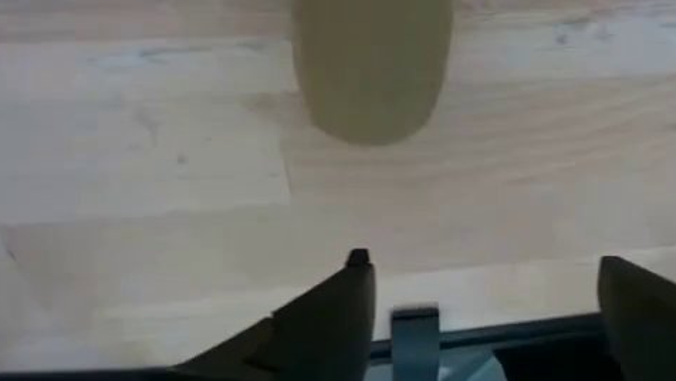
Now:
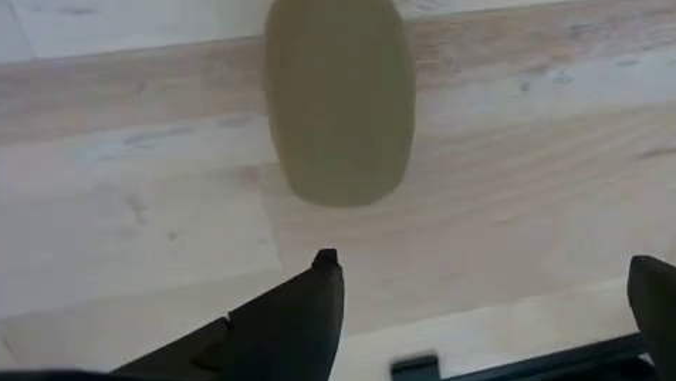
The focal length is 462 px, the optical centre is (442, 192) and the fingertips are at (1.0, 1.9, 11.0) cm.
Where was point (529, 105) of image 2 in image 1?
[564, 60]
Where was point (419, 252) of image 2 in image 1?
[433, 202]
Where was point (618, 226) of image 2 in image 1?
[635, 199]
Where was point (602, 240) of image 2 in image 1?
[617, 212]
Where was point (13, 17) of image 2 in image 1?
out of view
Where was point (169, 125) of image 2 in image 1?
[187, 41]
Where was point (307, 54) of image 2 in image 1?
out of view
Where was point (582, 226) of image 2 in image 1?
[599, 195]
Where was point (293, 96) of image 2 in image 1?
[321, 23]
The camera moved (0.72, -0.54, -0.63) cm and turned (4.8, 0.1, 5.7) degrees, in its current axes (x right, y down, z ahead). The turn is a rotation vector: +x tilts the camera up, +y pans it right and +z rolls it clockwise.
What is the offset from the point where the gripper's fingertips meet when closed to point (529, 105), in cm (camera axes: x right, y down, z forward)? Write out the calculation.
Same point in image 1: (564, 60)
Lens distortion: small
With the camera's turn undone = (564, 60) rotated by (-4.8, -0.1, -5.7) degrees = (549, 90)
Shift in x = 549 − 529 = 20 px
Pixels from centre = 549 − 442 = 107 px
Depth = (focal length × move right − pixels from centre × move ahead) ÷ shift = (462 × 0.72 − 107 × (-0.63)) ÷ 20 = (332.64 − (-67.41)) ÷ 20 = 400.05 ÷ 20 = 20.0 cm
Right of the camera = (x − centre x) × depth ÷ focal length = (529 − 442) × 20.0 ÷ 462 = 3.8 cm
Down from the camera = (y − centre y) × depth ÷ focal length = (105 − 192) × 20.0 ÷ 462 = -3.8 cm
From the fingertips = (right, down, depth) − fingertips = (3.8, -3.8, 20.0) − (1.0, 1.9, 11.0) = (2.8, -5.7, 9.0) cm
Between the fingers? no
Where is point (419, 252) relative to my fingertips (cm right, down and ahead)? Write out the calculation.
Same point in image 1: (433, 202)
Lens distortion: small
With the camera's turn undone = (433, 202) rotated by (-4.8, -0.1, -5.7) degrees = (435, 242)
Shift in x = 435 − 419 = 16 px
Pixels from centre = 435 − 442 = -7 px
Depth = (focal length × move right − pixels from centre × move ahead) ÷ shift = (462 × 0.72 − (-7) × (-0.63)) ÷ 16 = (332.64 − 4.41) ÷ 16 = 328.23 ÷ 16 = 20.5 cm
Right of the camera = (x − centre x) × depth ÷ focal length = (419 − 442) × 20.5 ÷ 462 = -1.0 cm
Down from the camera = (y − centre y) × depth ÷ focal length = (252 − 192) × 20.5 ÷ 462 = 2.7 cm
From the fingertips = (right, down, depth) − fingertips = (-1.0, 2.7, 20.5) − (1.0, 1.9, 11.0) = (-2.0, 0.8, 9.5) cm
Between the fingers? no
